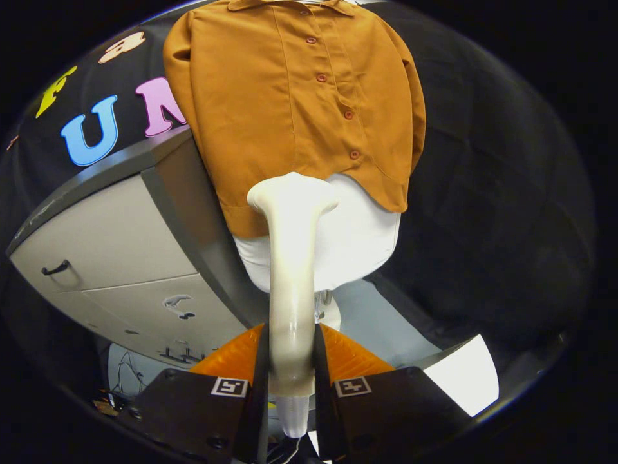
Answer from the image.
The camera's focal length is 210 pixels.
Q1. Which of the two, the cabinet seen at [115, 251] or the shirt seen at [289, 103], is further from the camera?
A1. shirt

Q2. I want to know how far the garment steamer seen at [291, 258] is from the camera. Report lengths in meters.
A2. 0.142

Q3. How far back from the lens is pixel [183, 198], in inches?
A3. 8.5

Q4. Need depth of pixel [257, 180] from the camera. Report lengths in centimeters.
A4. 30.0

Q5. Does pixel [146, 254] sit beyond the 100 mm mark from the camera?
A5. yes

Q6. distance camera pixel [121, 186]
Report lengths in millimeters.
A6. 145

